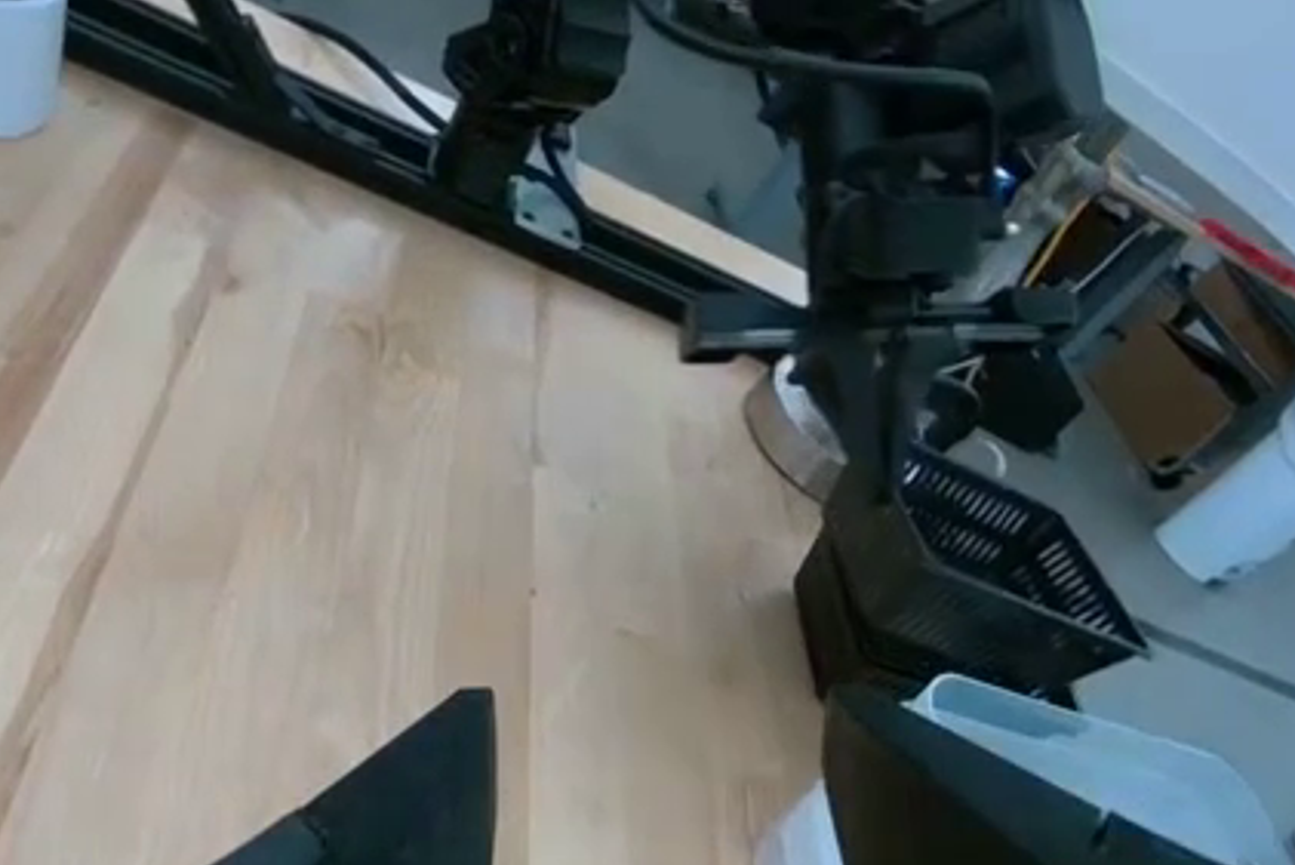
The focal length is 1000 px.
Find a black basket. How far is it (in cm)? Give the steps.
Position in the image: (979, 592)
Edge pixels: (829, 530), (1131, 616)
Span in pixels = sqrt((1131 - 829)^2 + (616 - 530)^2) = 314 px
Actual span ≈ 15.8 cm
Depth = focal length * actual span / span in pixels = 1000 * 15.8 / 314 = 50.3 cm
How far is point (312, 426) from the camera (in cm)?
49.0
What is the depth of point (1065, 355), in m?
3.278
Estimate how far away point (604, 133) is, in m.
3.118
